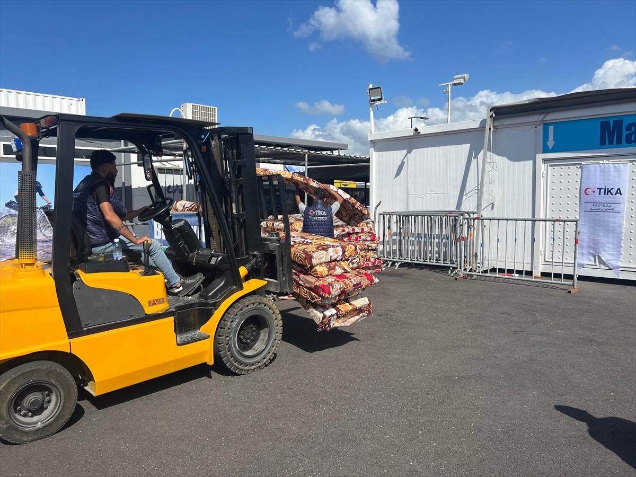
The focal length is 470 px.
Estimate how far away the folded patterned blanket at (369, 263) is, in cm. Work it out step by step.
Endpoints: (356, 265), (382, 263)
Physical size ≈ 38.6 cm
Size in the image = sqrt((382 - 356)^2 + (265 - 263)^2) = 26 px
Depth = focal length * physical size / size in the image = 470 * 38.6 / 26 = 697.8 cm
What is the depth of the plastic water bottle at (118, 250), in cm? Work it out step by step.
Endpoints: (116, 238), (118, 260)
Physical size ≈ 22.8 cm
Size in the image = sqrt((118 - 116)^2 + (260 - 238)^2) = 22 px
Depth = focal length * physical size / size in the image = 470 * 22.8 / 22 = 487.1 cm
